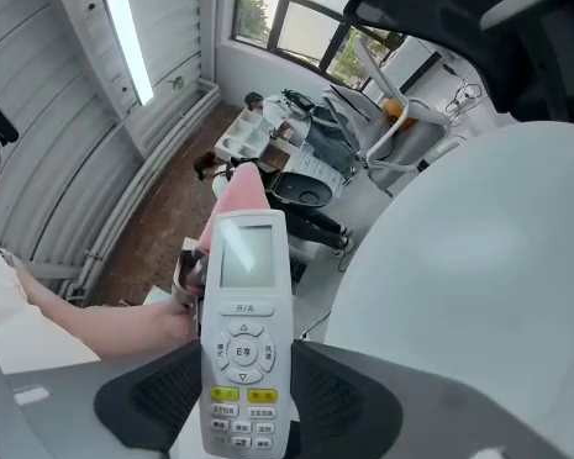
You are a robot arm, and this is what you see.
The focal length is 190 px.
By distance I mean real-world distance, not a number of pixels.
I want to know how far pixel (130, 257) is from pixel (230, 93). Straight-line distance, pixel (130, 257) to pixel (230, 93): 3.39 m.
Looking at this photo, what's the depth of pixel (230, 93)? Pixel (230, 93) is at a depth of 3.06 m.
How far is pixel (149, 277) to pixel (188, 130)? The distance of pixel (149, 277) from pixel (188, 130) is about 2.43 m.
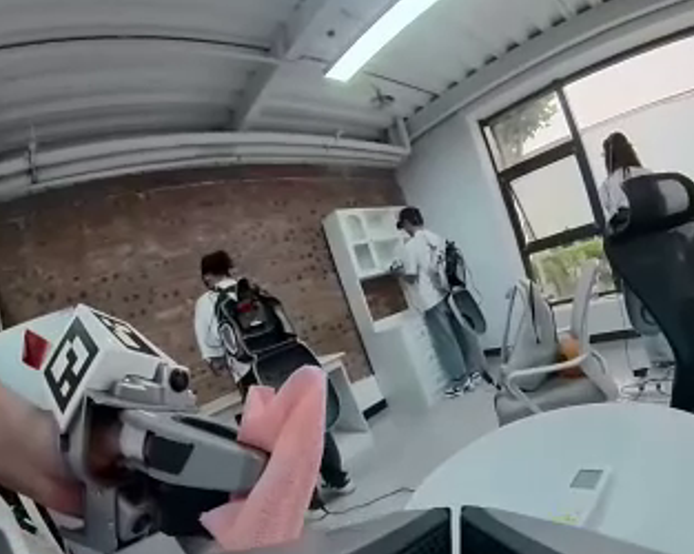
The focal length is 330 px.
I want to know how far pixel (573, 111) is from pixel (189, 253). Straight-line distance, pixel (573, 111) to pixel (189, 253): 3.61 m.
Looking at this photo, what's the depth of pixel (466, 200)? Pixel (466, 200) is at a depth of 3.57 m.
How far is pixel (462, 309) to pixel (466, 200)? The distance of pixel (462, 309) from pixel (466, 200) is about 1.45 m.
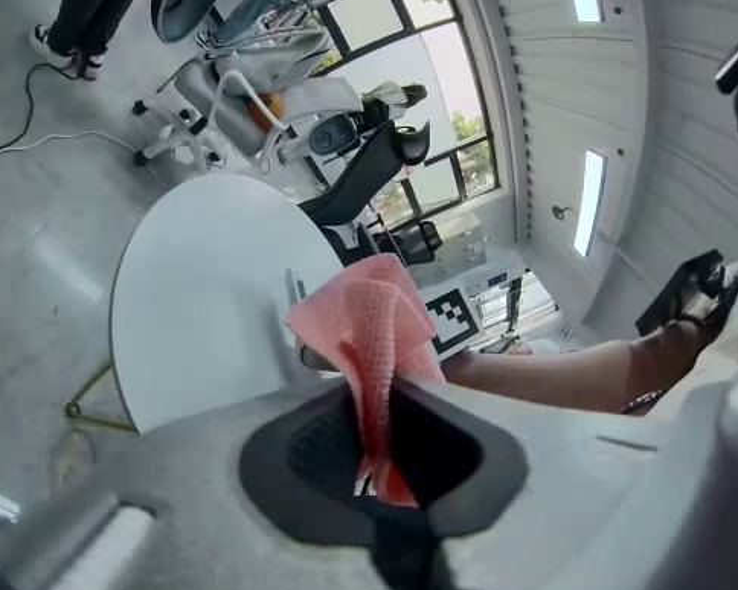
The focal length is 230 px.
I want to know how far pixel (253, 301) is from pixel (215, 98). Straight-line distance, pixel (253, 301) to pixel (215, 98): 0.81 m.
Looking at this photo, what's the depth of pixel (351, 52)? Pixel (351, 52) is at a depth of 1.82 m.
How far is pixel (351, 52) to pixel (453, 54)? The distance of pixel (351, 52) from pixel (453, 54) is about 1.32 m.
